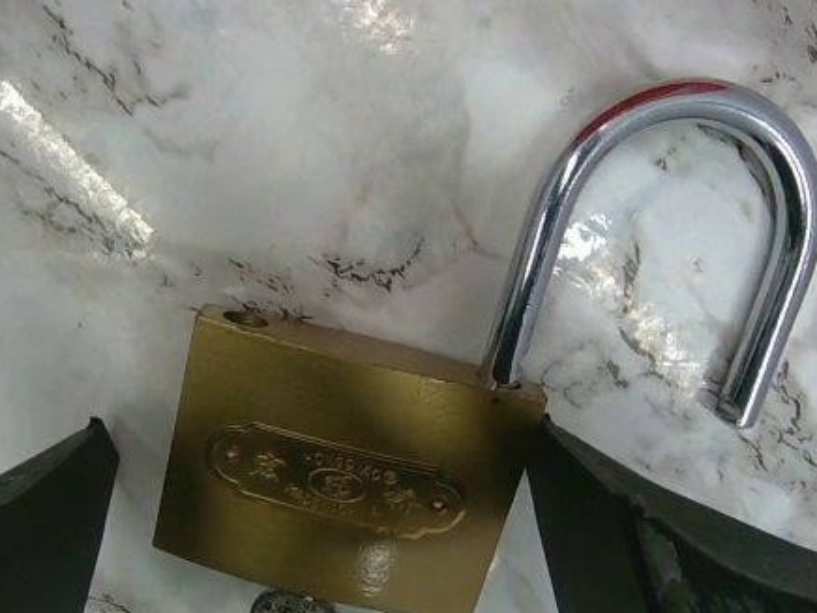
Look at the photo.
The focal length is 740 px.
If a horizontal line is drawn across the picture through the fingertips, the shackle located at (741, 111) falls above it.
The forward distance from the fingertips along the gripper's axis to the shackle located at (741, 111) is 3.2 cm.
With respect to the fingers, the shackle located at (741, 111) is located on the right.
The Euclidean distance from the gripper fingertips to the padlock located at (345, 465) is 1.2 cm.
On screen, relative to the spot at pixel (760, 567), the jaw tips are higher.
